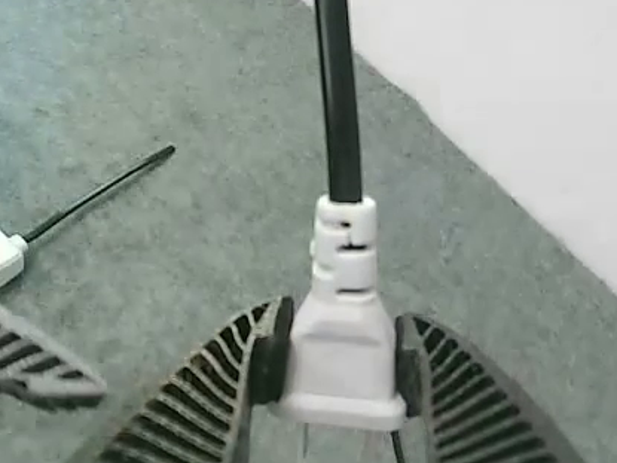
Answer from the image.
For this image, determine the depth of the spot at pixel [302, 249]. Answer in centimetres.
48.1cm
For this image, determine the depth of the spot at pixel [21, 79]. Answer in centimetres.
51.6cm
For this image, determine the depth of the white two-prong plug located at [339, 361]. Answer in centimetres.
11.7cm
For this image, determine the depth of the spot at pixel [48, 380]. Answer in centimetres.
13.7cm
